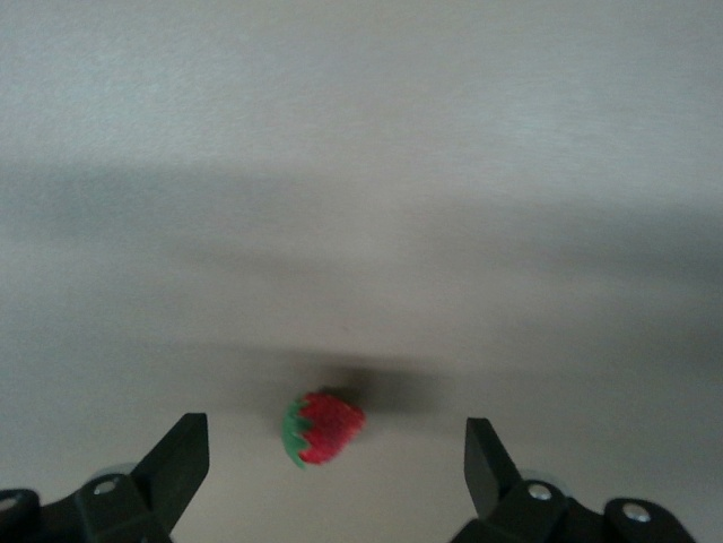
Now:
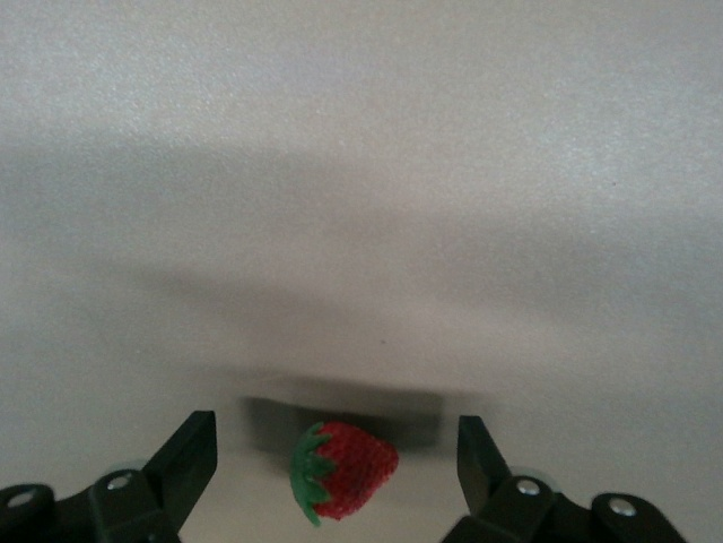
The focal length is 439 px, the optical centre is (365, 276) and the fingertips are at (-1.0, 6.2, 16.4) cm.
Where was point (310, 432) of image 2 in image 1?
[292, 400]
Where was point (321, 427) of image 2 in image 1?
[302, 396]
